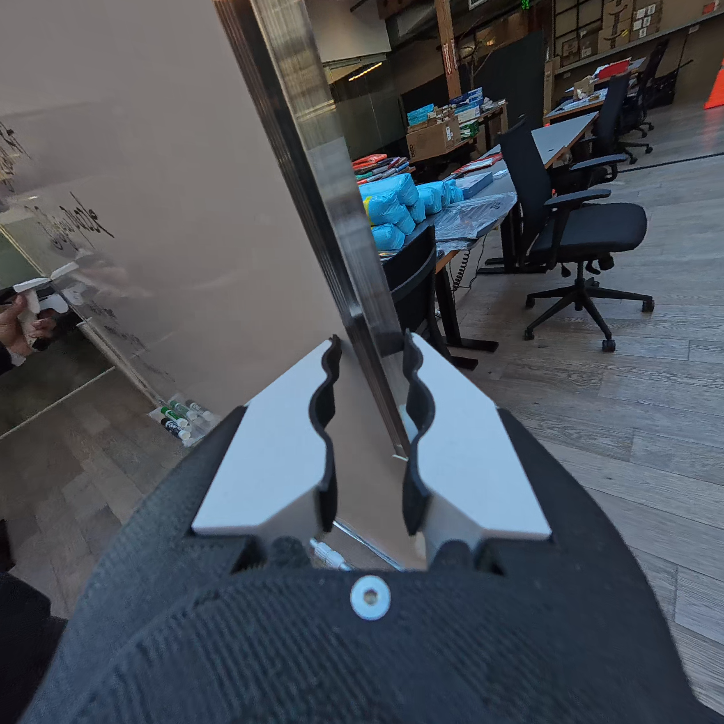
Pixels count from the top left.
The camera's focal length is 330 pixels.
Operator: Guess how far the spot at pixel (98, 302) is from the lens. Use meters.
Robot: It's roughly 0.439 meters from the lens.
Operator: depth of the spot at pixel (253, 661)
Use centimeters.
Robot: Approximately 4.3 centimeters.
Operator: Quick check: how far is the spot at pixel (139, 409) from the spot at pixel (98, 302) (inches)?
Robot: Approximately 122.9 inches.
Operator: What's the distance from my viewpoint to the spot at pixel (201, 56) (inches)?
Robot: Depth: 4.1 inches.
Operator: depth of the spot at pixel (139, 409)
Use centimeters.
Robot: Around 303.9 centimeters.
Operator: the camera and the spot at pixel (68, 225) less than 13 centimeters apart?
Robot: No.
